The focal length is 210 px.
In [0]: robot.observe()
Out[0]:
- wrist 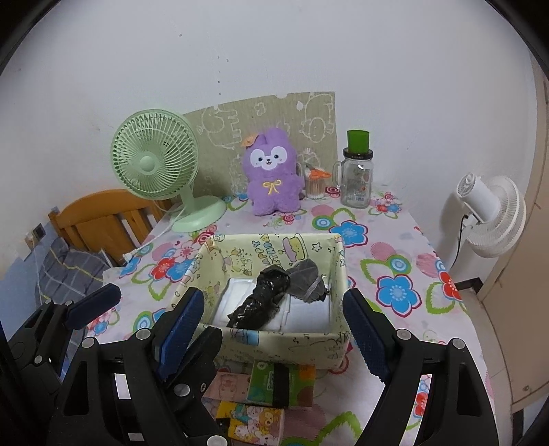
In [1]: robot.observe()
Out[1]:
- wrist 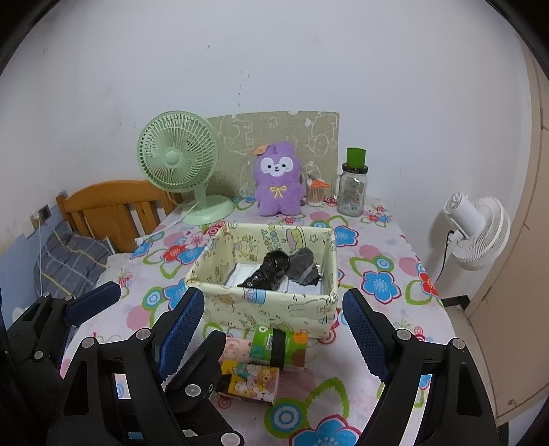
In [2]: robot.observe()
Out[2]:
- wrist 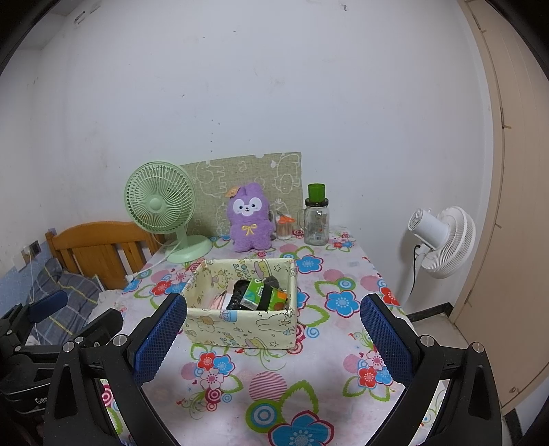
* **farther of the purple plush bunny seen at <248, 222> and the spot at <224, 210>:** the spot at <224, 210>
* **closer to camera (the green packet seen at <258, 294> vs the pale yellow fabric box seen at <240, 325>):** the pale yellow fabric box
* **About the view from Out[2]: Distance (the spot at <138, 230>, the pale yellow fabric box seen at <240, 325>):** 68.9 cm
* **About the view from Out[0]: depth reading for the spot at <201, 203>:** 59.9 cm
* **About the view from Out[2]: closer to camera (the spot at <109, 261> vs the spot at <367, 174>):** the spot at <367, 174>
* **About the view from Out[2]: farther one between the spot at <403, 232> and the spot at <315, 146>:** the spot at <403, 232>
